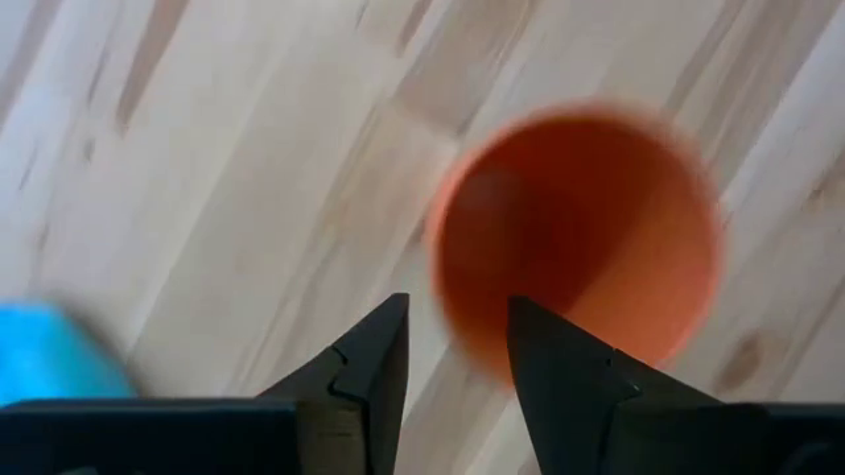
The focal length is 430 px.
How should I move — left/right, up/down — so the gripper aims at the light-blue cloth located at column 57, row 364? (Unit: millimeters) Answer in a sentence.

That's 172 millimeters left and 59 millimeters down.

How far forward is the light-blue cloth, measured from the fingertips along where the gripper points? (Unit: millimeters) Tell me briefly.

About 59 millimeters along the axis.

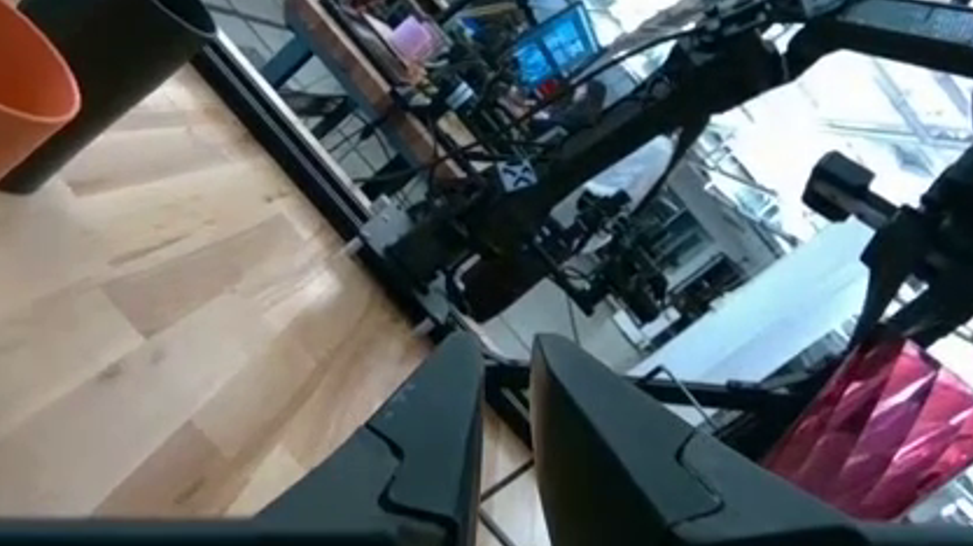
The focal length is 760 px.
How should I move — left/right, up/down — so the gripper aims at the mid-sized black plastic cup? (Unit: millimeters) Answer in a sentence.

That's 160 millimeters left and 38 millimeters up.

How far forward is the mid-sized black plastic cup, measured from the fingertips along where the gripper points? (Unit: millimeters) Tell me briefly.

About 252 millimeters along the axis.

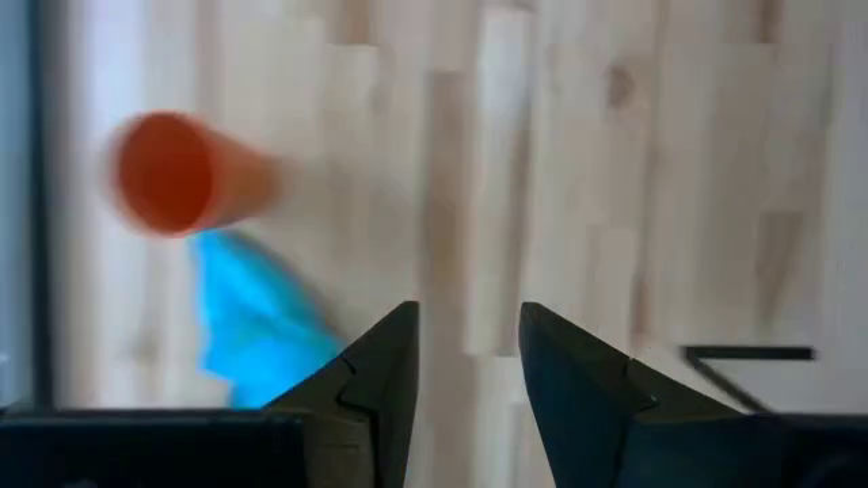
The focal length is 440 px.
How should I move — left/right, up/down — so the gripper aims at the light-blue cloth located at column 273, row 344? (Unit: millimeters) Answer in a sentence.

That's 136 millimeters left and 129 millimeters down.

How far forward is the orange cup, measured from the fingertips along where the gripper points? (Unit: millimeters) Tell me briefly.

About 238 millimeters along the axis.

